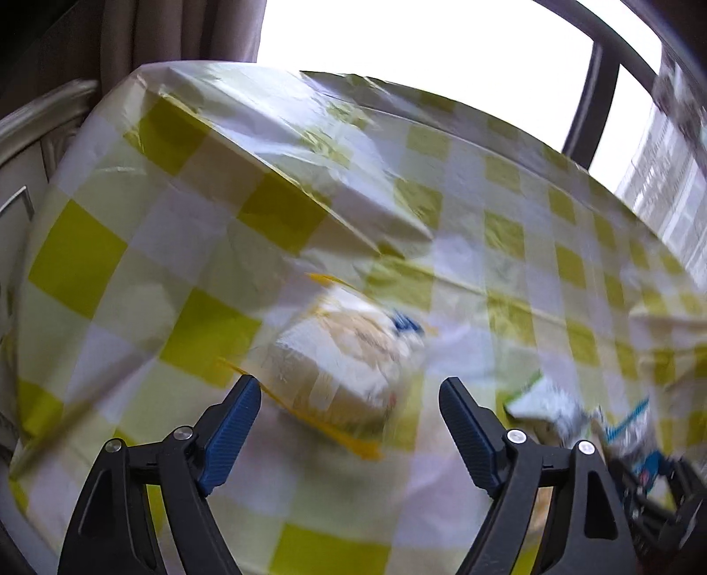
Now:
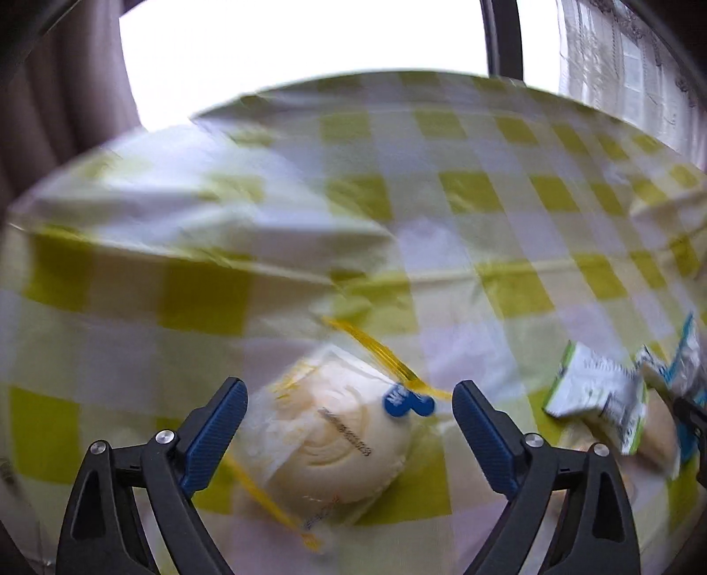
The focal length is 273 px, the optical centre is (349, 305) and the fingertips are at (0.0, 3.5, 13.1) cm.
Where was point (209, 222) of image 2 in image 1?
[306, 160]
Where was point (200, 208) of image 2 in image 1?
[300, 147]
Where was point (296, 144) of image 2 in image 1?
[384, 136]
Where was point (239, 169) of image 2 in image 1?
[335, 133]
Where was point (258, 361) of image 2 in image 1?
[302, 281]
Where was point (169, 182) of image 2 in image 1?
[280, 114]
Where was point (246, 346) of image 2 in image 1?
[296, 264]
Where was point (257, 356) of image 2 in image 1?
[302, 277]
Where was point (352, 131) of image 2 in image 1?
[432, 147]
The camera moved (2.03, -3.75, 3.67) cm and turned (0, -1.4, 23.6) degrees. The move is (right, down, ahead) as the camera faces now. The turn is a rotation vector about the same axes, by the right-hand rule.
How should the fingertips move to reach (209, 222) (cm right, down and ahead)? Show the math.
In image 1: (306, 160)
Lens distortion: too large to triangulate
Depth: about 15.8 cm
Right of the camera: about -9.3 cm
Down from the camera: about -5.5 cm
Offset = (right, down, depth) - fingertips = (-9.3, -5.5, 15.8) - (0.0, 3.5, 13.1) = (-9.3, -9.0, 2.7) cm
Between the fingers? no
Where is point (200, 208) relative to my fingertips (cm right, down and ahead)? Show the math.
In image 1: (300, 147)
Lens distortion: too large to triangulate
Depth: about 16.4 cm
Right of the camera: about -10.5 cm
Down from the camera: about -6.8 cm
Offset = (right, down, depth) - fingertips = (-10.5, -6.8, 16.4) - (0.0, 3.5, 13.1) = (-10.5, -10.3, 3.3) cm
Between the fingers? no
